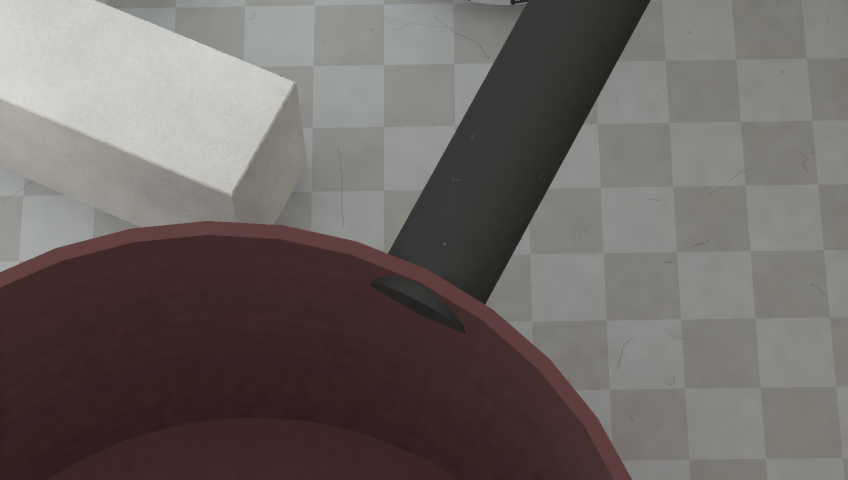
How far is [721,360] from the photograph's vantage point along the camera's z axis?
538mm

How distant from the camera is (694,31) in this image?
0.576 metres

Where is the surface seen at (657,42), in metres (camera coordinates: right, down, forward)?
(0.058, -0.049, 0.574)

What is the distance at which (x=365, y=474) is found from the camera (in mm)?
523

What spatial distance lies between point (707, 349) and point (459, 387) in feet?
0.285

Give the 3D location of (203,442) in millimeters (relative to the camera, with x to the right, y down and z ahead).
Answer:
(-50, 46, 527)

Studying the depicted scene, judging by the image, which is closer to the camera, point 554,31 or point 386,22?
point 554,31

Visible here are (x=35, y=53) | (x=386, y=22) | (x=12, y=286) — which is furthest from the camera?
(x=386, y=22)

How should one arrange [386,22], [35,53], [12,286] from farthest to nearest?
[386,22], [35,53], [12,286]

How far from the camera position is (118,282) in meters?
0.461

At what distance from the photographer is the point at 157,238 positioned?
0.448 m

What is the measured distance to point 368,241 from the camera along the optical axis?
0.552m

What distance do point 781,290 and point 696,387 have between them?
1.27 inches

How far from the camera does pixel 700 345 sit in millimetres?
540

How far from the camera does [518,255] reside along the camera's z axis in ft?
1.805

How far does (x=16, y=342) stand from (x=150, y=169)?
2.70 inches

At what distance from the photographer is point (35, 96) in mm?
524

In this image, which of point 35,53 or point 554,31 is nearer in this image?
point 554,31

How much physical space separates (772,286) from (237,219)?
12.7 cm

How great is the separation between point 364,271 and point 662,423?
111 millimetres

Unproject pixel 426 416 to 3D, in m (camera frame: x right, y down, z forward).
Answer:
(0.001, 0.038, 0.501)

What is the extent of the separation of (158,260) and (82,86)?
0.083 m
